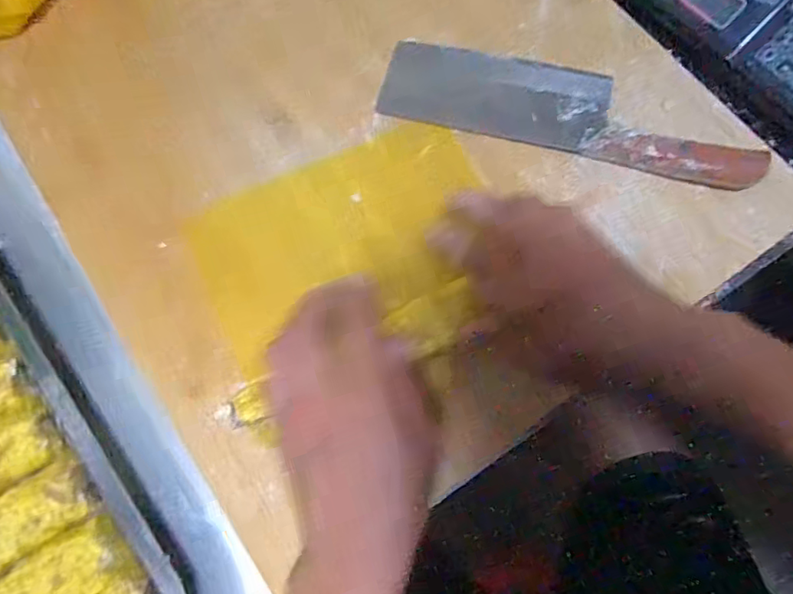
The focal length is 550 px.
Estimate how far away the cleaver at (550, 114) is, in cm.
43.8
